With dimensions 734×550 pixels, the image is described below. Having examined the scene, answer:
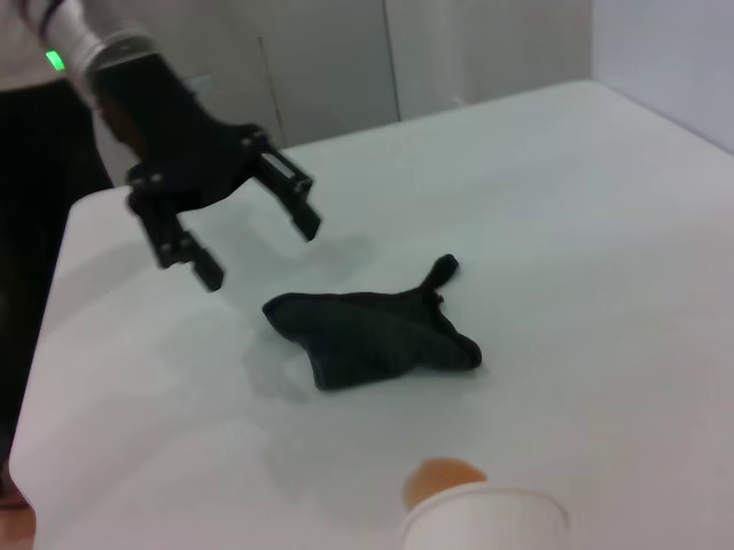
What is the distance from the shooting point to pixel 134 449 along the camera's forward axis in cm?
42.2

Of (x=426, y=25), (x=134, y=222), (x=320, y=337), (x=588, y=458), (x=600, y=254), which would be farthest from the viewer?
(x=426, y=25)

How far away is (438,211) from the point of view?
1.975 feet

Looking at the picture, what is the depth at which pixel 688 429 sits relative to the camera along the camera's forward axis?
0.383 metres

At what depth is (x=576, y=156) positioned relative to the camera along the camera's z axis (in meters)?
0.653

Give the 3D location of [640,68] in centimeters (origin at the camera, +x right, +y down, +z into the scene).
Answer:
(27.2, -21.5, 71.9)

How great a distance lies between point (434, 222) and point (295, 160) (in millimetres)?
204

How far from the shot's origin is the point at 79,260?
608mm

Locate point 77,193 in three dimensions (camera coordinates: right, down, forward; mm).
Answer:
(-552, -157, 1299)

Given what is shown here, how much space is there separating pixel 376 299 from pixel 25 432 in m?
0.240

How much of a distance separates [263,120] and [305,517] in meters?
1.632

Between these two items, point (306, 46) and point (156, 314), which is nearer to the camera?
point (156, 314)

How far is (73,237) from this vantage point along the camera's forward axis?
2.103 feet

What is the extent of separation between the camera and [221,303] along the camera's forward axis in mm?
533

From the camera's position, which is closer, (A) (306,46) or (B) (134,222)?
(B) (134,222)

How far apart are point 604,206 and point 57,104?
3.260ft

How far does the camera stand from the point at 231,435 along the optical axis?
1.380ft

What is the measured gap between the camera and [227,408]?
1.444ft

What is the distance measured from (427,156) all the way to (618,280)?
10.23 inches

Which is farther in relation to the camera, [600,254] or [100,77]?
[600,254]

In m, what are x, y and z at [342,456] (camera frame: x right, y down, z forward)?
(-0.019, 0.102, 0.396)

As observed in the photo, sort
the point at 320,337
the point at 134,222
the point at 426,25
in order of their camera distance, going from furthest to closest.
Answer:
the point at 426,25 > the point at 134,222 > the point at 320,337

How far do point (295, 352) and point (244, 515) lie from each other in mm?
128
